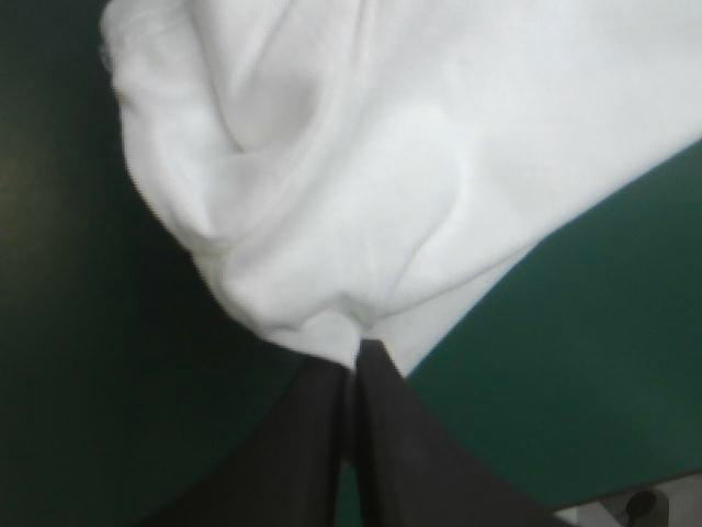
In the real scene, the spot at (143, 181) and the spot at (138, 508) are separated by 10.2 cm, point to point.
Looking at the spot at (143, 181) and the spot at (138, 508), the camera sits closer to the spot at (143, 181).
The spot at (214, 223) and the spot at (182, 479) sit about 8.9 cm from each other.
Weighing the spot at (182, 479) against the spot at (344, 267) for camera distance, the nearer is the spot at (344, 267).
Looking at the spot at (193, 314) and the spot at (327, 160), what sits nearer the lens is the spot at (327, 160).
